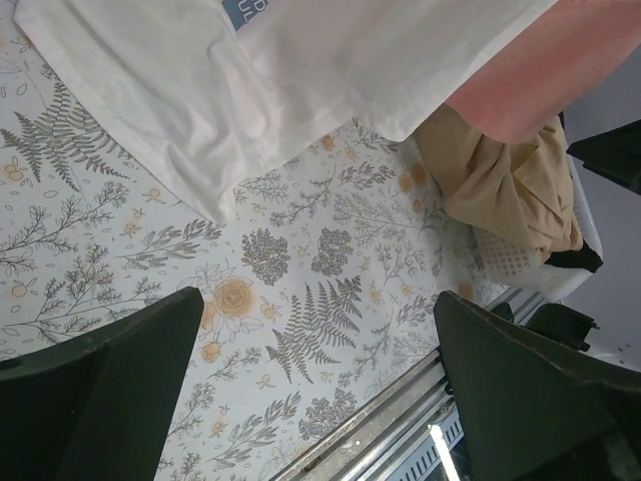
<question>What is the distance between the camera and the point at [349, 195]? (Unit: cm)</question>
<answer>51.6</answer>
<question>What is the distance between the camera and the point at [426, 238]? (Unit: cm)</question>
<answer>58.8</answer>
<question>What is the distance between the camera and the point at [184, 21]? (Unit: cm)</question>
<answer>39.7</answer>
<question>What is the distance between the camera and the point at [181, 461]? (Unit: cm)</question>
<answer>34.2</answer>
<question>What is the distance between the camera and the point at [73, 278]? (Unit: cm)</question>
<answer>32.1</answer>
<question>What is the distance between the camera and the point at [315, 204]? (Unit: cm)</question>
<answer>48.1</answer>
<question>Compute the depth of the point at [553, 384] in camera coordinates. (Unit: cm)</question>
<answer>7.3</answer>
